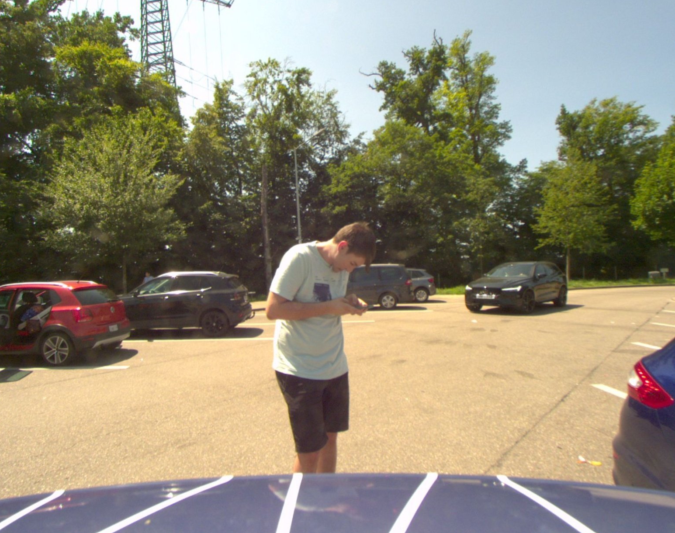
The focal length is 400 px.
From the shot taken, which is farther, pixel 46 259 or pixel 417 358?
pixel 46 259

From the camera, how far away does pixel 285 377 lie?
2043 mm

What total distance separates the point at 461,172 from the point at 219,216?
60.8 feet

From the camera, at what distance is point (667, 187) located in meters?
27.3

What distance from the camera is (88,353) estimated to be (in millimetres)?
6517

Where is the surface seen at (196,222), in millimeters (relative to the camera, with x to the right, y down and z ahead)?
(-8238, -2561, 22300)

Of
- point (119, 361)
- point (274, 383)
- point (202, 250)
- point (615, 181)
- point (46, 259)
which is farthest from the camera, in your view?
point (615, 181)

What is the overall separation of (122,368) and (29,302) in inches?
86.3

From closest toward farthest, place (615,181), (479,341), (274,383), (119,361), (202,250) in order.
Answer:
(274,383) → (119,361) → (479,341) → (202,250) → (615,181)

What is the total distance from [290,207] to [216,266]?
8457mm

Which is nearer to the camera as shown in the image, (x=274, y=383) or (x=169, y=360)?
(x=274, y=383)

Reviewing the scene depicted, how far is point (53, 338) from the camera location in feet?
20.5

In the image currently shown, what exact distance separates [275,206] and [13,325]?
2274 cm

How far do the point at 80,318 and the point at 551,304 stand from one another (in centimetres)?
1328

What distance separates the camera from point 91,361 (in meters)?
7.39

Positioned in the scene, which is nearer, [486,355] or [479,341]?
[486,355]

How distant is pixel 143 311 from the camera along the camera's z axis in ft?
29.9

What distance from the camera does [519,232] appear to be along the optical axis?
39.4 m

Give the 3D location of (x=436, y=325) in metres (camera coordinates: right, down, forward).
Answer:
(2.70, 1.66, 11.42)

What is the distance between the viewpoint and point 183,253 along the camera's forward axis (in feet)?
68.2

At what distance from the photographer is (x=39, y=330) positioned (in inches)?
260

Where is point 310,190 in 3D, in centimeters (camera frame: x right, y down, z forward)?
(-218, -567, 2983)

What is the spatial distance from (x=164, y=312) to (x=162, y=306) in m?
0.16
